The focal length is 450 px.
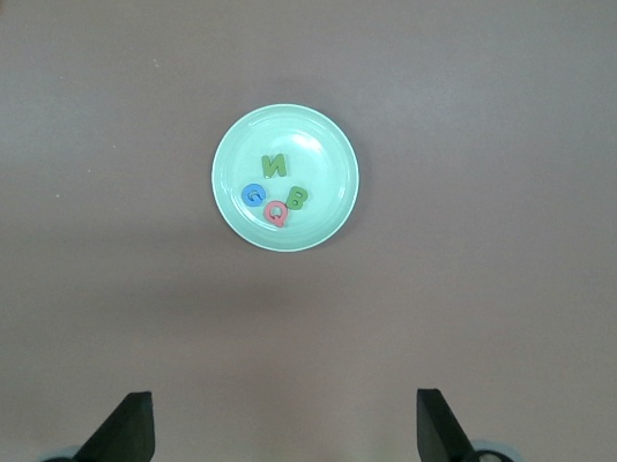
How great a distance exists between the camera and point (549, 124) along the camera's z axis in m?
0.598

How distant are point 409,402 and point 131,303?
44.7cm

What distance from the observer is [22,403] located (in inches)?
27.87

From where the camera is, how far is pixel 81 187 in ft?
2.113

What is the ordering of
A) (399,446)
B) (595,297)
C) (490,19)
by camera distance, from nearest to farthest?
(490,19), (595,297), (399,446)

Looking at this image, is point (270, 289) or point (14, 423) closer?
point (270, 289)

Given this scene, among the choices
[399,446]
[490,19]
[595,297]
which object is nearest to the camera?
[490,19]

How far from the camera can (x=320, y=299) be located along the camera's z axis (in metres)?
0.655

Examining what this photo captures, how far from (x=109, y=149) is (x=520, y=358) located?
67.0 centimetres

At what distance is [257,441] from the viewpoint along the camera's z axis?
2.292ft

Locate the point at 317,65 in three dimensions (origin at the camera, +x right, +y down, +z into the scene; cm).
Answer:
(1.2, -22.2, 60.1)

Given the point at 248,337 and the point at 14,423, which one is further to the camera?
the point at 14,423

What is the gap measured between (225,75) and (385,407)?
1.763 ft

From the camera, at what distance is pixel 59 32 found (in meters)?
0.609

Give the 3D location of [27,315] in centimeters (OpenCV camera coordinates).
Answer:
(-43.0, 13.0, 68.2)

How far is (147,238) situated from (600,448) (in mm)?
758

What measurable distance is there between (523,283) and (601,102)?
26.6 centimetres

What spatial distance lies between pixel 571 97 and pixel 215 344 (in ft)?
2.003

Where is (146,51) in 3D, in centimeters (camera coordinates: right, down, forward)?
(-22.0, -24.4, 60.8)

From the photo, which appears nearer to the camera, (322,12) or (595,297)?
(322,12)

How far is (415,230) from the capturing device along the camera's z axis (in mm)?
631

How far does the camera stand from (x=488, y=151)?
608 mm

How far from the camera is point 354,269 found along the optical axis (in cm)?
64.5
